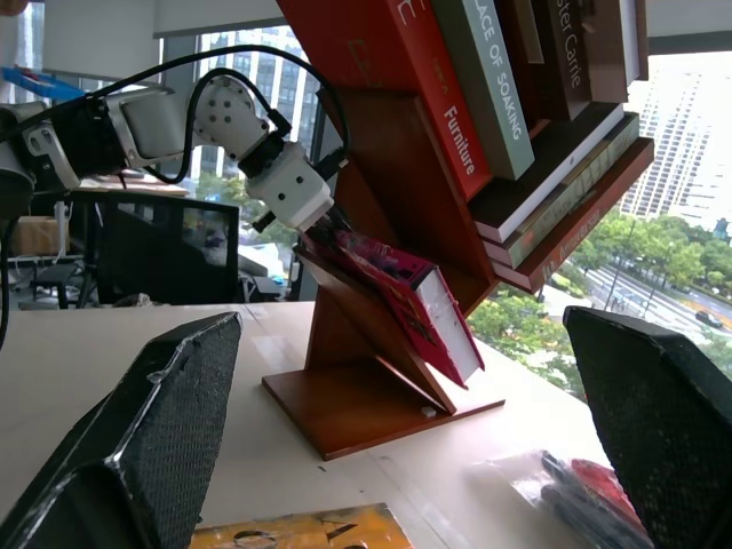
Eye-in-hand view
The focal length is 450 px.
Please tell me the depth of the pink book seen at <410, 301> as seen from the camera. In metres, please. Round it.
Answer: 0.37 metres
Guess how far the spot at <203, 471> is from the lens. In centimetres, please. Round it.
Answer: 8 centimetres
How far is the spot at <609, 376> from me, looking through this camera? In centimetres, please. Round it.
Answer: 8 centimetres
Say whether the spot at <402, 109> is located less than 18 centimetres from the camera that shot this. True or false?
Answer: false
